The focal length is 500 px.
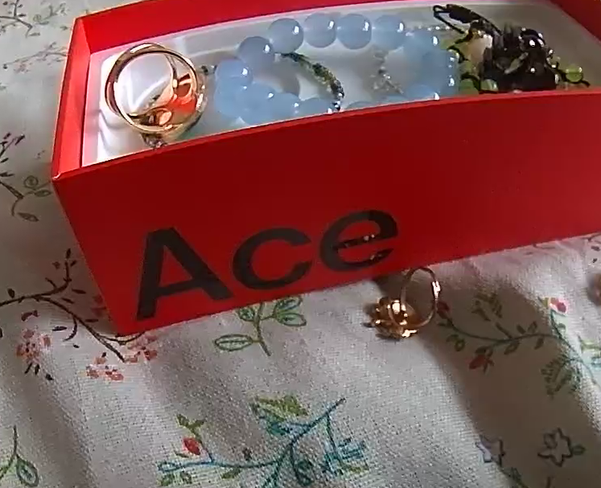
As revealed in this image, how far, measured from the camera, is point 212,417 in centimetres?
13.7

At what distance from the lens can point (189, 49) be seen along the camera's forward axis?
191 mm

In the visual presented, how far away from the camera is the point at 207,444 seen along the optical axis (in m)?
0.133

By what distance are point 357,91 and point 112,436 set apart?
119mm

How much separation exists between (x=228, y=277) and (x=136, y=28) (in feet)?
0.322

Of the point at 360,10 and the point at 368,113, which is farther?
the point at 360,10

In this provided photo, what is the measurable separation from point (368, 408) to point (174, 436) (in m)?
0.048

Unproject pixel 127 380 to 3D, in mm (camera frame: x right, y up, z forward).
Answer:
(-45, -33, 143)

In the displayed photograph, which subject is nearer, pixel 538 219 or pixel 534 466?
pixel 534 466

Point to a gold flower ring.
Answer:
(405, 305)

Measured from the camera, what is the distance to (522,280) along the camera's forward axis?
0.157 meters

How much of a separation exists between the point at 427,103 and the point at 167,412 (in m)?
0.096

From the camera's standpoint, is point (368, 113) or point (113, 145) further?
point (113, 145)

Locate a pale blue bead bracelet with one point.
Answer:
[325,64]

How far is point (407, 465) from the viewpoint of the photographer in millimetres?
128

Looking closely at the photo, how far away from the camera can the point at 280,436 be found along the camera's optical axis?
0.436ft

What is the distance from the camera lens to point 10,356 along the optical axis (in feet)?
0.481

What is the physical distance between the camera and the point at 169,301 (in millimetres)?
154

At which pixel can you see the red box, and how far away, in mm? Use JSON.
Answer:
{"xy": [381, 178], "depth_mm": 143}

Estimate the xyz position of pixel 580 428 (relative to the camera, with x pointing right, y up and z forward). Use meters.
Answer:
(0.068, -0.043, 0.127)
